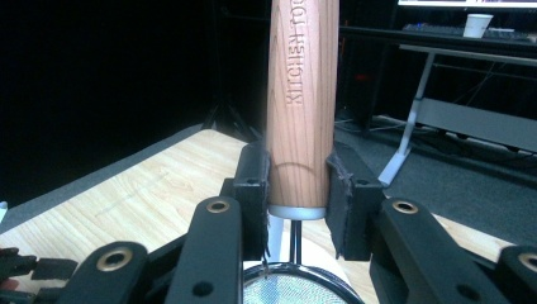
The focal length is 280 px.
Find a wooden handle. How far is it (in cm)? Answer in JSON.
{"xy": [303, 60], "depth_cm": 8.9}
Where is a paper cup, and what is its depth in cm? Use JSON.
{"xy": [478, 20], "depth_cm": 92.7}
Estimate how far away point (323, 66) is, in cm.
9.0
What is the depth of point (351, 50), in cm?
182.9
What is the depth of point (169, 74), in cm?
143.6
